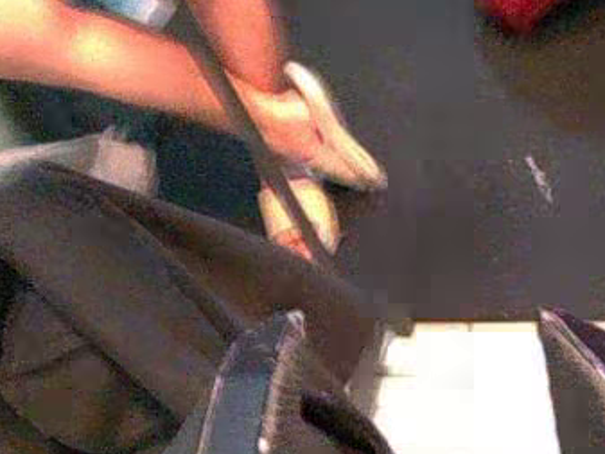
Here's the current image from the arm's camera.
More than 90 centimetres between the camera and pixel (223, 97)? No.
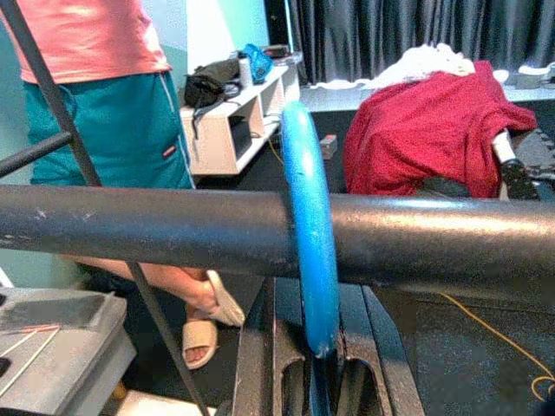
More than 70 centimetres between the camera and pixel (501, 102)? Yes.
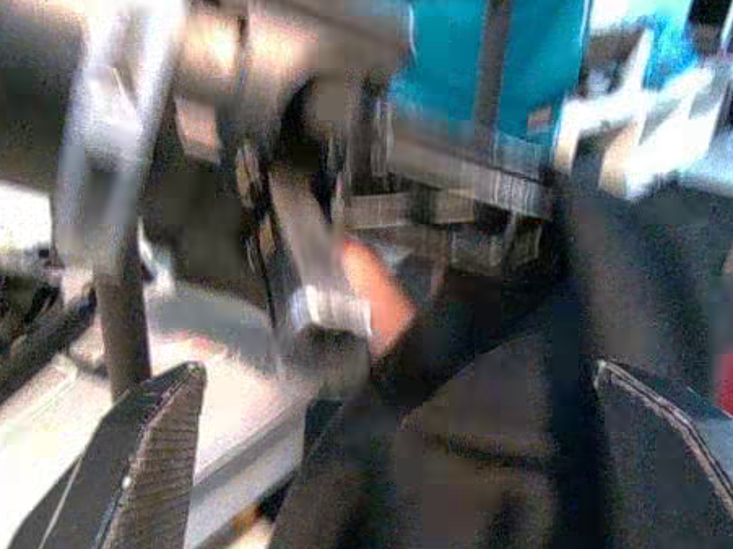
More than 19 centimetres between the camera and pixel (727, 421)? No.
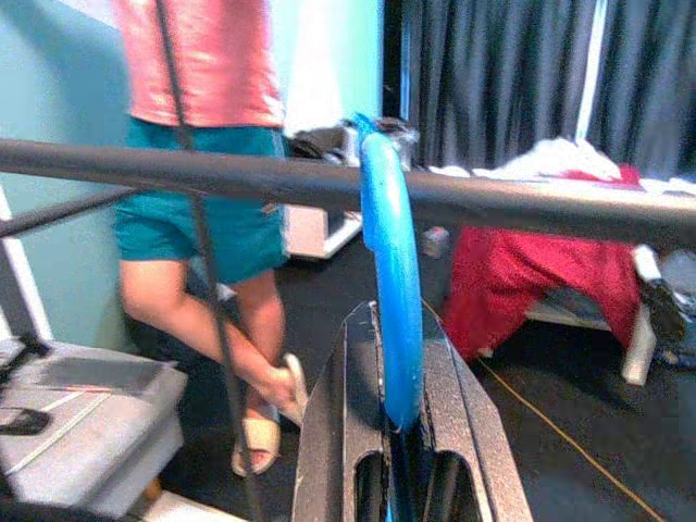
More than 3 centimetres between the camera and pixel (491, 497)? Yes.
